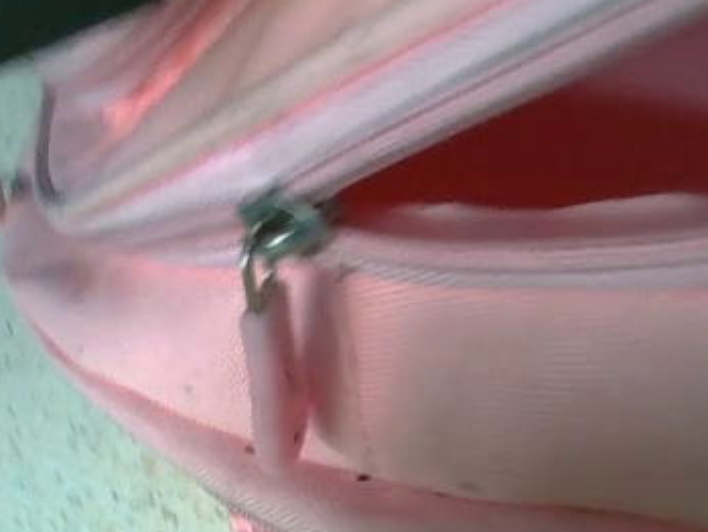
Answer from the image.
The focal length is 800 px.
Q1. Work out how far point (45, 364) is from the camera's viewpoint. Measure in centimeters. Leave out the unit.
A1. 29.8

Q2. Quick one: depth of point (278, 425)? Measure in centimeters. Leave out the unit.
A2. 11.3

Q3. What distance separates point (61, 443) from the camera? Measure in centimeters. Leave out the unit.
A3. 28.3

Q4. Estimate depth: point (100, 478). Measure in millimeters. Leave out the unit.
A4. 270

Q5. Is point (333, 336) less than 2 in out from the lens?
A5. nope

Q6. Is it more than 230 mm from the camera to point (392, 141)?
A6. nope

